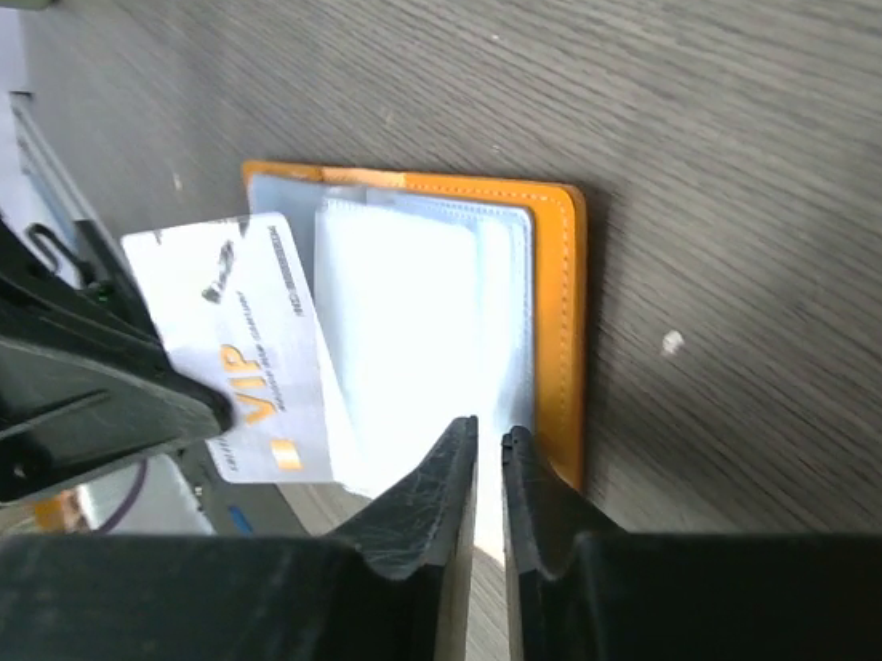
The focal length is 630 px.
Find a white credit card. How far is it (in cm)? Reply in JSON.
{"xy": [224, 287], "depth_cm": 17.7}
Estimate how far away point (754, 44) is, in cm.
10.0
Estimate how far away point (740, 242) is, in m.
0.11
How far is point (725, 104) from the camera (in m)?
0.10
